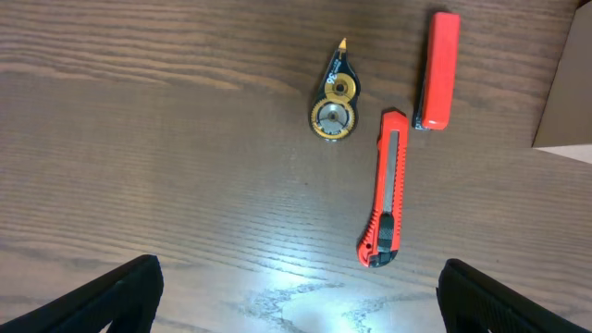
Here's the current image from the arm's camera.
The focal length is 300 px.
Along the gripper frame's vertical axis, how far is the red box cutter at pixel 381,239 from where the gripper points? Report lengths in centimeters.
11.2 down
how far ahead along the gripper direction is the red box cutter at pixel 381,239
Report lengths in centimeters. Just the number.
15.2
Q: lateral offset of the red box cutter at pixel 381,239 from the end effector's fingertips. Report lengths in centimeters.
7.8 right
